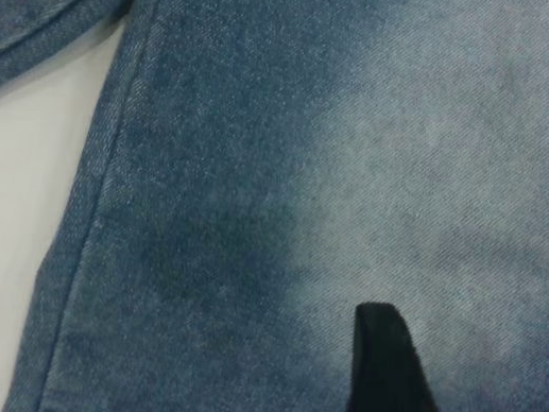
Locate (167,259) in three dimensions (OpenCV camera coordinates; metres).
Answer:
(-0.035, 0.018, 0.212)

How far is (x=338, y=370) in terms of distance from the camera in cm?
21.7

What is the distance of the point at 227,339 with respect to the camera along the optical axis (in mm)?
214

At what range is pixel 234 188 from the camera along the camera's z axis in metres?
0.214

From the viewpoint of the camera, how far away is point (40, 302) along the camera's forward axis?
0.210m

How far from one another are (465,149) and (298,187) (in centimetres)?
5.8

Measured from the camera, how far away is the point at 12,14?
21.1 cm

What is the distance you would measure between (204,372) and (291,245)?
51 millimetres

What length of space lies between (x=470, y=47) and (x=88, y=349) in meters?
0.163

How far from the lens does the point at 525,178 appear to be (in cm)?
22.2

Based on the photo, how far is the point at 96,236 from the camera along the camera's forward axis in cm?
21.0

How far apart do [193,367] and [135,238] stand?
47mm

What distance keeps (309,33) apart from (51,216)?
0.107 metres

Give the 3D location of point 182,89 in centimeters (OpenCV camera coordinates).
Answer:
(-3.0, -3.8, 21.4)

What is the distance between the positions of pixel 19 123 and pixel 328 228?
11.2 cm

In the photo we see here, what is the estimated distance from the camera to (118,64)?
0.213 metres

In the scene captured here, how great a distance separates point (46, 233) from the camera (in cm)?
22.1

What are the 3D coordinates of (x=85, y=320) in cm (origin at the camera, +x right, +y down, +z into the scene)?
(-6.1, 3.7, 21.0)
